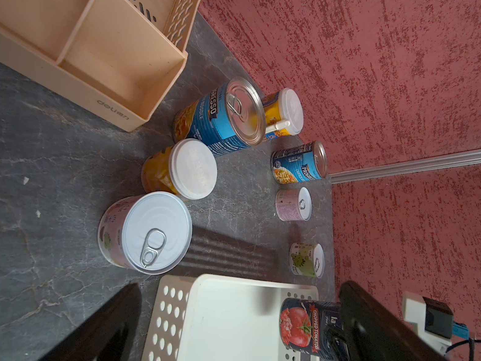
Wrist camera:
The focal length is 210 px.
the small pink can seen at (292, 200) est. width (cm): 9.1
